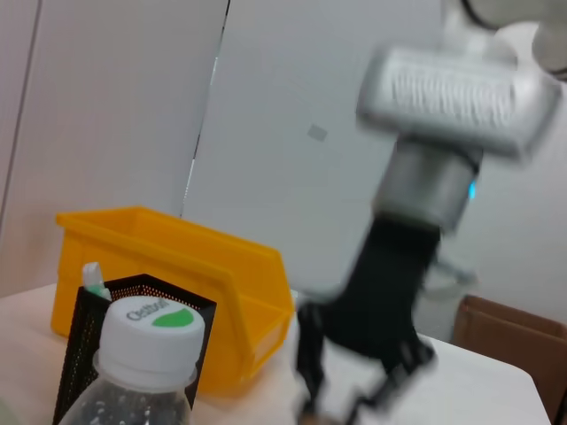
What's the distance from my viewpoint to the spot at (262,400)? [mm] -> 507
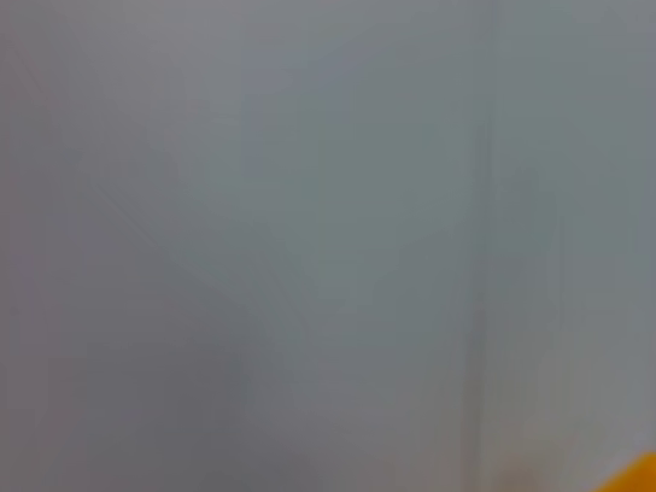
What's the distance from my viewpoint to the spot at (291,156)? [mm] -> 403
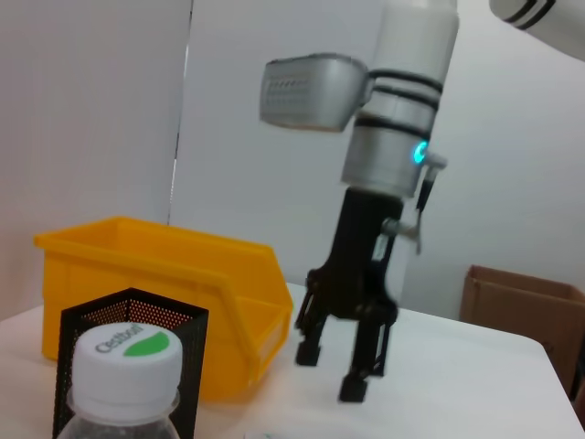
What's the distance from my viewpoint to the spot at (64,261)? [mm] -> 491
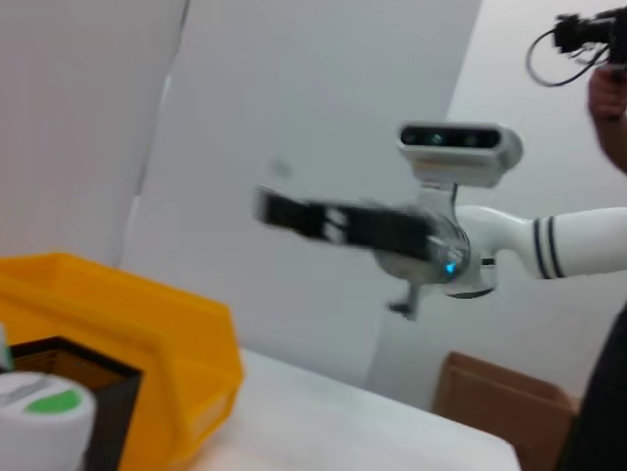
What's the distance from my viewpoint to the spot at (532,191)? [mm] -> 2616
